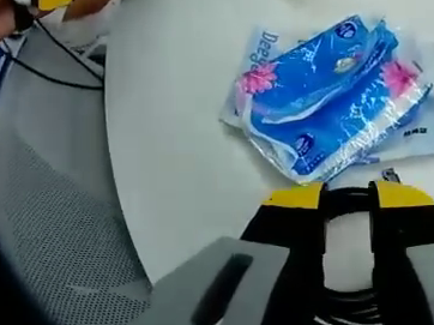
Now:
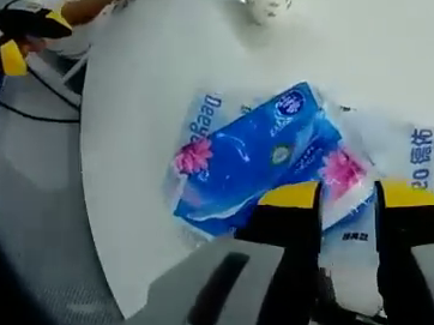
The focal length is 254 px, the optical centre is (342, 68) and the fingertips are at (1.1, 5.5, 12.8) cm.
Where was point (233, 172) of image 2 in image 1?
[303, 82]
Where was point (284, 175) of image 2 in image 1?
[349, 80]
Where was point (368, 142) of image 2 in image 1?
[417, 51]
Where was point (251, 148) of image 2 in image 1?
[316, 62]
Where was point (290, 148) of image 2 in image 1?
[354, 58]
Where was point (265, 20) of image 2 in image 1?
out of view
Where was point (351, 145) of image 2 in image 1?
[404, 55]
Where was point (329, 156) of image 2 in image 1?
[385, 65]
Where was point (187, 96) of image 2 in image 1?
[242, 37]
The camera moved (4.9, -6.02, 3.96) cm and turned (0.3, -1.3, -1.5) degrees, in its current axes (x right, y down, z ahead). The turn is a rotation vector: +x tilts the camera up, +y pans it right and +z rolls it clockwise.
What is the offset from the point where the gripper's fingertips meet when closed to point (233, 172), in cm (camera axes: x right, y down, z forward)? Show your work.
Same point in image 1: (303, 82)
Lens distortion: too large to triangulate
Estimated depth ≈ 15.7 cm
Right of the camera ≈ -7.7 cm
Down from the camera ≈ 7.3 cm
From the fingertips = (right, down, depth) − fingertips = (-7.7, 7.3, 15.7) − (1.1, 5.5, 12.8) = (-8.8, 1.8, 2.9) cm
Between the fingers? no
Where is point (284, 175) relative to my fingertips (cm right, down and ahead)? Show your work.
Same point in image 1: (349, 80)
Lens distortion: too large to triangulate
Estimated depth ≈ 14.8 cm
Right of the camera ≈ -3.7 cm
Down from the camera ≈ 6.8 cm
From the fingertips = (right, down, depth) − fingertips = (-3.7, 6.8, 14.8) − (1.1, 5.5, 12.8) = (-4.8, 1.3, 2.0) cm
Between the fingers? no
